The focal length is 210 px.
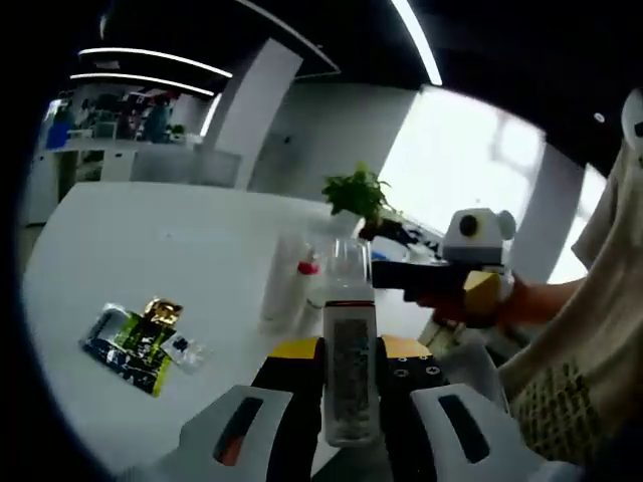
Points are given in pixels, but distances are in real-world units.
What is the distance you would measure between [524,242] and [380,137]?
2075 millimetres

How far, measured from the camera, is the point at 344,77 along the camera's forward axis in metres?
2.474

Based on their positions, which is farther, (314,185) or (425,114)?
(314,185)

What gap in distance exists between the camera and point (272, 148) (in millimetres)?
3115

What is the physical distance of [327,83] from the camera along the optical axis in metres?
2.616

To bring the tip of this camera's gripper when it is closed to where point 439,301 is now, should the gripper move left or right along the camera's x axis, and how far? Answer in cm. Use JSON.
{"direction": "right", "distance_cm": 10.5}

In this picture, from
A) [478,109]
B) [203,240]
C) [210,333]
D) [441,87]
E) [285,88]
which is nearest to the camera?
[210,333]

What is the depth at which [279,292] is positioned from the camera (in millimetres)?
307

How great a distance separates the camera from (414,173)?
2.231 m

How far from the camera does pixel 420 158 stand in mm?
2173

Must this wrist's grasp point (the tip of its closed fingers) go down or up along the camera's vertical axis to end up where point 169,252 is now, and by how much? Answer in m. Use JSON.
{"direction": "up", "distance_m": 0.038}

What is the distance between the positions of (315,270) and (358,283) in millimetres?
238

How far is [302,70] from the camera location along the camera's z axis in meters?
2.638

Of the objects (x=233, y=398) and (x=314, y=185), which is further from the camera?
(x=314, y=185)

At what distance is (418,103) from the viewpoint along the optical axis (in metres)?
2.075

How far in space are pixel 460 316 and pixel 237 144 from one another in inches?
114.40

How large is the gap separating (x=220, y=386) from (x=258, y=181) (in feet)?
11.851

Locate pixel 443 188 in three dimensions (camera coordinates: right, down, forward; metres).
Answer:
(1.107, -0.645, 2.085)

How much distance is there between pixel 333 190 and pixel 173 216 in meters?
0.758

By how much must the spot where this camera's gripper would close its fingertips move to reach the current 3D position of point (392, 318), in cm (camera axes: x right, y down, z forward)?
(13.5, 13.9, 40.8)

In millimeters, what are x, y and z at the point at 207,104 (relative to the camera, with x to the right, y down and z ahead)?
(-3416, -3603, 3660)

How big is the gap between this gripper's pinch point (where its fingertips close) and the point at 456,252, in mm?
163

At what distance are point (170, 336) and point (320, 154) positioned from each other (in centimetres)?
291.1

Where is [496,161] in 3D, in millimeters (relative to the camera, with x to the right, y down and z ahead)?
(1656, -923, 1702)

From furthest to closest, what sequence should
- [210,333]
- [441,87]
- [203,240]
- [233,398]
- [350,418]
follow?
[441,87] > [203,240] > [210,333] > [350,418] > [233,398]

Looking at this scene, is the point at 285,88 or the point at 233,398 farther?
the point at 285,88

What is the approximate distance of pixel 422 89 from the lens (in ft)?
6.597
